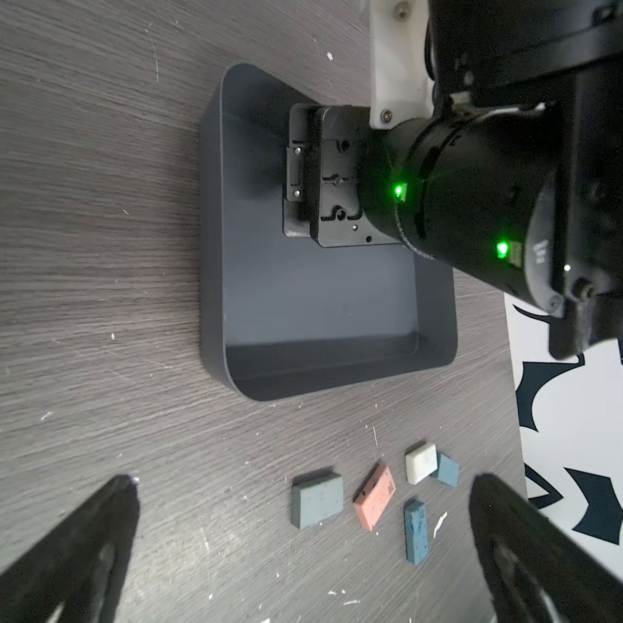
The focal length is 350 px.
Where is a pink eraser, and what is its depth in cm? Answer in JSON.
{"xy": [379, 487], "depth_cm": 30.4}
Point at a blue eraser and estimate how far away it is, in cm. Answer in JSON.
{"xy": [418, 548], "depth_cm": 33.4}
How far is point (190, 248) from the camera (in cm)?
21.6
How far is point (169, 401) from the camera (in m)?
0.198
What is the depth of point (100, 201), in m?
0.184
